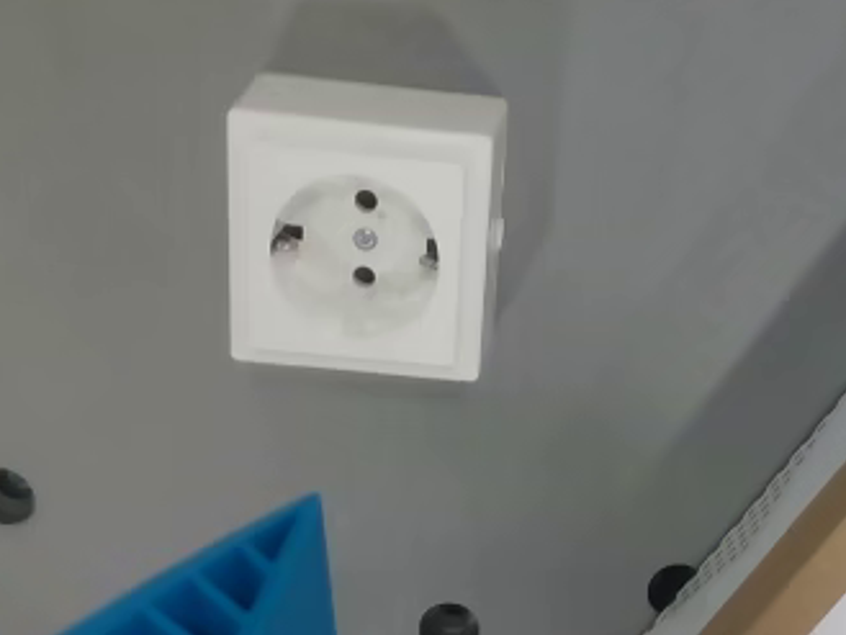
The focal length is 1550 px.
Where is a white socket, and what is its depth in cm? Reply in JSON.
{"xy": [363, 186], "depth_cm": 38.0}
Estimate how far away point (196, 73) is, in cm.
39.9
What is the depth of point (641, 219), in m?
0.418
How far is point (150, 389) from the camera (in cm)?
43.6
